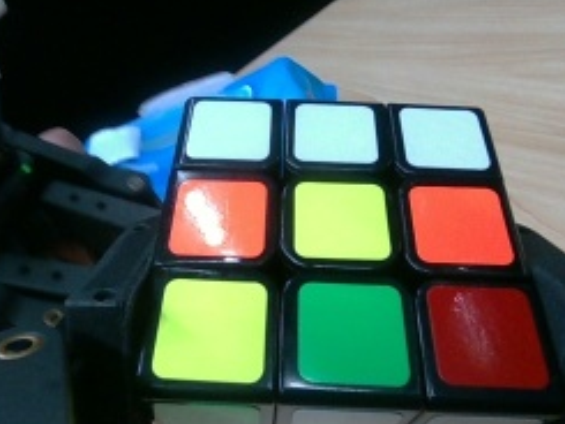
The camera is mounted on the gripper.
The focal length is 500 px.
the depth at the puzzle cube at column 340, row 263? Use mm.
66 mm from the camera.
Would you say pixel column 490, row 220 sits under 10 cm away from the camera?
Yes
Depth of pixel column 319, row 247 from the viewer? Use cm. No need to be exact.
The camera is 7 cm from pixel column 319, row 247.
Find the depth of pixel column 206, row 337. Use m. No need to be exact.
It's 0.06 m away.
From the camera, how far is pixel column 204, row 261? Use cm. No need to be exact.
It's roughly 7 cm from the lens.
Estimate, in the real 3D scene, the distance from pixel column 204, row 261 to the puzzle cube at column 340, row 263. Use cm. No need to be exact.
approx 2 cm
